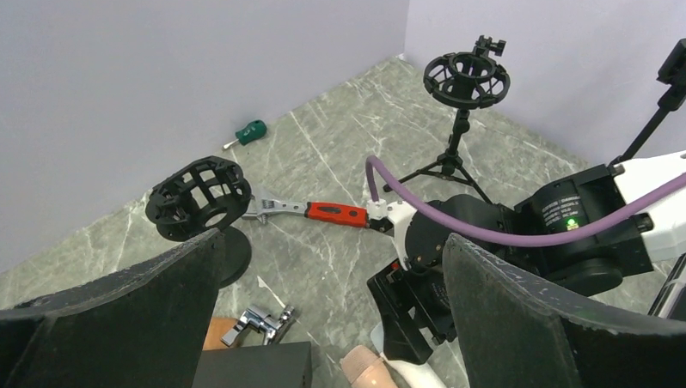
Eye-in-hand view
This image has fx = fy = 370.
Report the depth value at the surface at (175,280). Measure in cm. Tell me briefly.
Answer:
10.6 centimeters.
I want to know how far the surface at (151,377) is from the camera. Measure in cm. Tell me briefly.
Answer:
The depth is 9.3 centimeters.
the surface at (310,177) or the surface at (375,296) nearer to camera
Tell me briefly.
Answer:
The surface at (375,296), it seems.
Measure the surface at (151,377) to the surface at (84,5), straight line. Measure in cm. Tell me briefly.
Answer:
52.5 centimeters or so.
